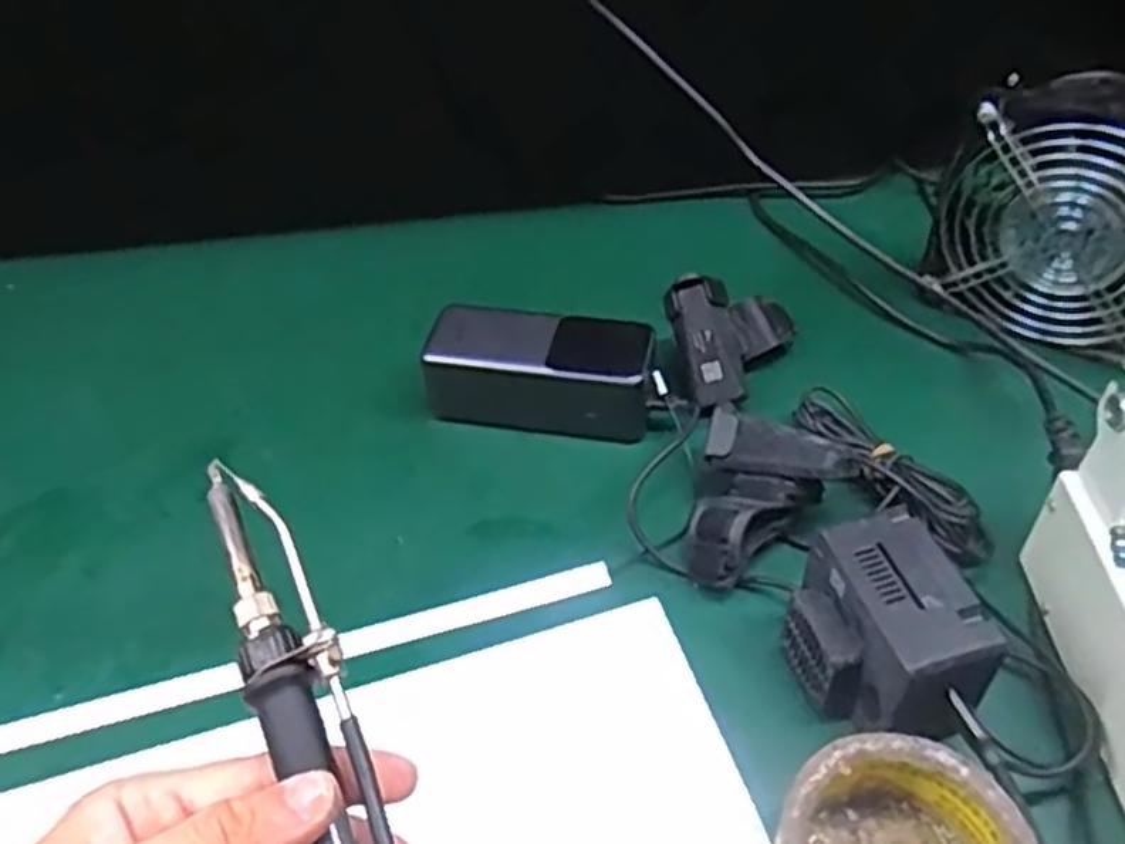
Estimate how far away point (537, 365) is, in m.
0.528
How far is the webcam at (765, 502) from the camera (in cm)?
47.7
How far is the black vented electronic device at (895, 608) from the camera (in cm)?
40.2
